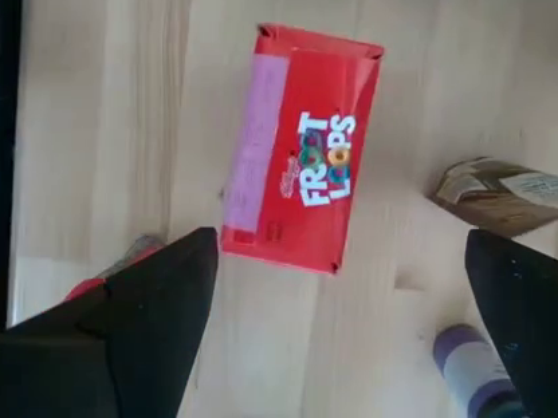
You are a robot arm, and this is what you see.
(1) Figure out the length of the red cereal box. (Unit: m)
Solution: approximately 0.071 m
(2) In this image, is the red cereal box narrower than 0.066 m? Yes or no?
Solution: yes
